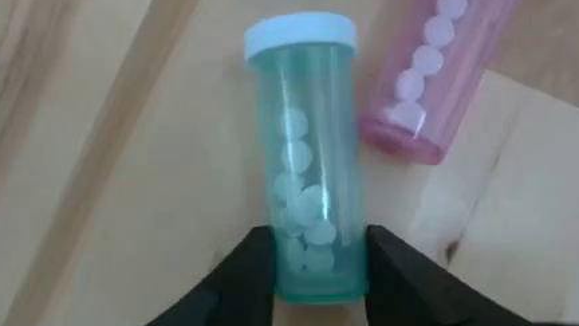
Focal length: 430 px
the pink vial at (451, 39) camera depth (centimetres): 11
side shift to align with the pink vial at (451, 39) (centimetres): 4 to the right
